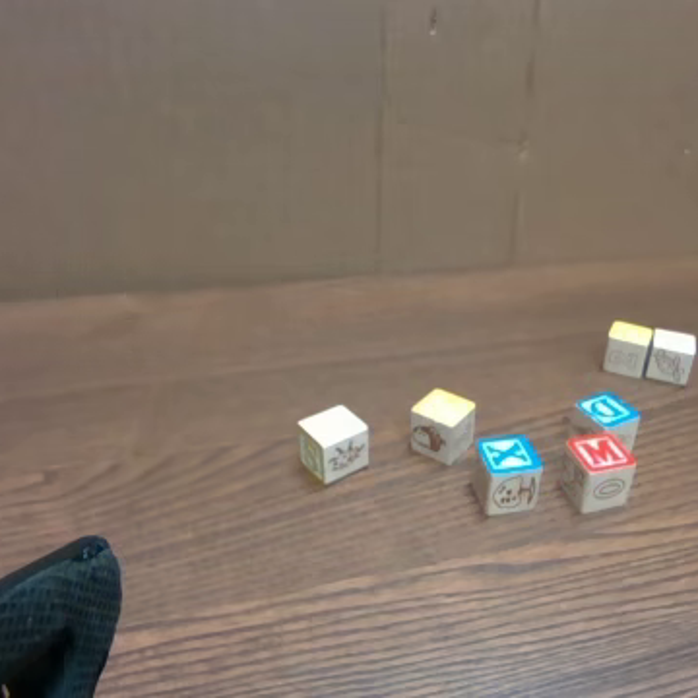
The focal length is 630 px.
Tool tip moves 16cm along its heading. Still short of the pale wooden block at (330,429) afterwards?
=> yes
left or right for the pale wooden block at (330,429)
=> left
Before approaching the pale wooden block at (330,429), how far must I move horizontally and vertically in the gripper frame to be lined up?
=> left: 6.2cm, down: 12.7cm
